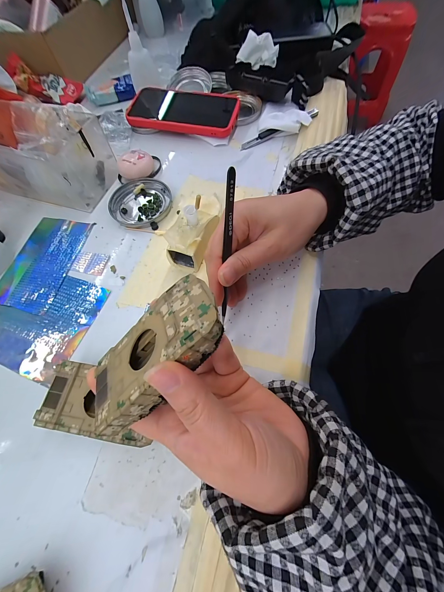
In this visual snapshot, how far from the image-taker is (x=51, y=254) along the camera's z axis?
0.265 m

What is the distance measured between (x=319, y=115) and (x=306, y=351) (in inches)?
14.09

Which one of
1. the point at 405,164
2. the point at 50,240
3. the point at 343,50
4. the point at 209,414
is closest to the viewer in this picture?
the point at 209,414

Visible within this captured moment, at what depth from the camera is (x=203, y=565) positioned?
0.491 feet

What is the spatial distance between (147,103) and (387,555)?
616mm

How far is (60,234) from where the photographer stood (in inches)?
11.00

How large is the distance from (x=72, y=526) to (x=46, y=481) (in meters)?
0.040

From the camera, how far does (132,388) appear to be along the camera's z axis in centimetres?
12.0

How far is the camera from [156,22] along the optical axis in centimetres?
49.8

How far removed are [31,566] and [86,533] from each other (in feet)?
0.127

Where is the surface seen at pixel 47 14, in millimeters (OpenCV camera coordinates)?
(-293, -471, 372)

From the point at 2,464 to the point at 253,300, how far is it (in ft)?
0.843

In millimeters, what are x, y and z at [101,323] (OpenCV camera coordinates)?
(-124, 28, 230)

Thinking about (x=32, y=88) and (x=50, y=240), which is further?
(x=32, y=88)

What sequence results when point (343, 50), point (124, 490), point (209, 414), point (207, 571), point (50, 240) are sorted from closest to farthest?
point (209, 414)
point (207, 571)
point (124, 490)
point (50, 240)
point (343, 50)

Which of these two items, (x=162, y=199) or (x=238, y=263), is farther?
(x=162, y=199)

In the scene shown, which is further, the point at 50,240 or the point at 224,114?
the point at 224,114

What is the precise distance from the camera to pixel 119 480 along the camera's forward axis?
6.86 inches

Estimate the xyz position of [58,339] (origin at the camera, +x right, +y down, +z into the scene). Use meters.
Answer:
(-0.166, 0.045, 0.224)

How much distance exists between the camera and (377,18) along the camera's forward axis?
122.9 cm

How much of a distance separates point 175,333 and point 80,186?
0.859 feet

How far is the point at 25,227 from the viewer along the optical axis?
0.300 meters

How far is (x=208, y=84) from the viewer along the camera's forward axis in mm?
388
